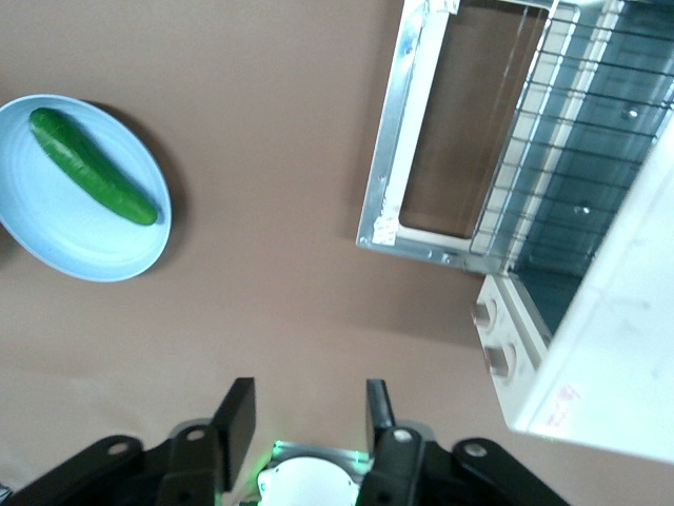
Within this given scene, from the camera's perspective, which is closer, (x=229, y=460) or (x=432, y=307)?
(x=229, y=460)

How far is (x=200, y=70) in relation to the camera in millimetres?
420

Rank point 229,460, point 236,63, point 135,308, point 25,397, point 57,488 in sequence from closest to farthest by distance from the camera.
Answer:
point 57,488
point 229,460
point 236,63
point 135,308
point 25,397

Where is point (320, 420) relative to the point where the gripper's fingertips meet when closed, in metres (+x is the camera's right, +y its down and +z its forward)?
(-0.024, 0.211, 0.487)

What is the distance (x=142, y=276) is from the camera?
0.544 meters

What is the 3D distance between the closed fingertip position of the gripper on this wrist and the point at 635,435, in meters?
0.316

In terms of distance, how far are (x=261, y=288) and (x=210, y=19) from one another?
1.024ft

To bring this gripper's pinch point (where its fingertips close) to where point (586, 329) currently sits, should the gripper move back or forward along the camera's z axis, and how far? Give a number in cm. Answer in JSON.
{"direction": "forward", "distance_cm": 12.9}

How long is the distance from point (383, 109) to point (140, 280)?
0.392 m

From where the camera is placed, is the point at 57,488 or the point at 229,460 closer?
the point at 57,488

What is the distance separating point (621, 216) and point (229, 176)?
383mm

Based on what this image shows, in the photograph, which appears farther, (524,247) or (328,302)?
(328,302)

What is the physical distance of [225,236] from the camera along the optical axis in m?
0.507

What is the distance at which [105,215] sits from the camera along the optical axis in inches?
19.73

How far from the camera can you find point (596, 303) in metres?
0.274

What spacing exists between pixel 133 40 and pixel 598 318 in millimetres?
491

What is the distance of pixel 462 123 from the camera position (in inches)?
16.81

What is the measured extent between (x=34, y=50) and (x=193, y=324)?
367 millimetres

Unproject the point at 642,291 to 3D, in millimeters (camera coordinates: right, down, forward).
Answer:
(200, 25, 266)

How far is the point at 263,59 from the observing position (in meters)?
0.412

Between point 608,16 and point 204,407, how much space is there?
700 mm

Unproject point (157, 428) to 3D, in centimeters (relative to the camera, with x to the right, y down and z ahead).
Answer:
(-31.3, 29.7, 68.4)

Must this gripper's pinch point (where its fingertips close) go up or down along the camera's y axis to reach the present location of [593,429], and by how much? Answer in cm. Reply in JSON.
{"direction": "down", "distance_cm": 9.0}

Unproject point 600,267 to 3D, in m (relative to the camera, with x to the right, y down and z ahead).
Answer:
(0.169, 0.009, 0.263)

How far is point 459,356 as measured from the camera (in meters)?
0.563

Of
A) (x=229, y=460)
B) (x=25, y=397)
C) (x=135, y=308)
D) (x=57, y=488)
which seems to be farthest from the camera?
(x=25, y=397)

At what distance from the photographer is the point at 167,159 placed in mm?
467
